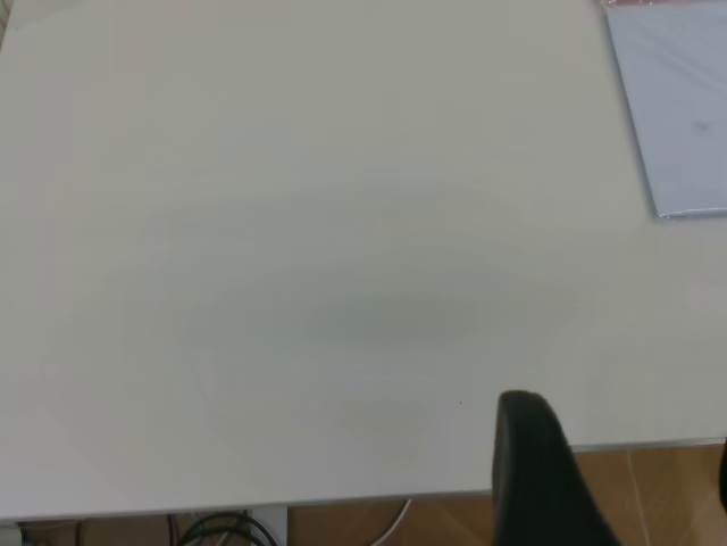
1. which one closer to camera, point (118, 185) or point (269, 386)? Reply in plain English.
Point (269, 386), it seems.
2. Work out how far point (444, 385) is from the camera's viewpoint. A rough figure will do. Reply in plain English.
About 481 millimetres.
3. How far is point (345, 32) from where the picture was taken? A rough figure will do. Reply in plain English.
Approximately 629 millimetres.
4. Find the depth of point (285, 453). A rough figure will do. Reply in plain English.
463 millimetres.
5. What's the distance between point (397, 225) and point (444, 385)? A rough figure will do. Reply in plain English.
I'd say 132 millimetres.
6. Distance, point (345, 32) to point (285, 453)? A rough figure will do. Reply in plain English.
Best guess: 378 millimetres.
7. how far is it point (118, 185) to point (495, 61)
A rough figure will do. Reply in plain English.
They're about 334 millimetres apart.
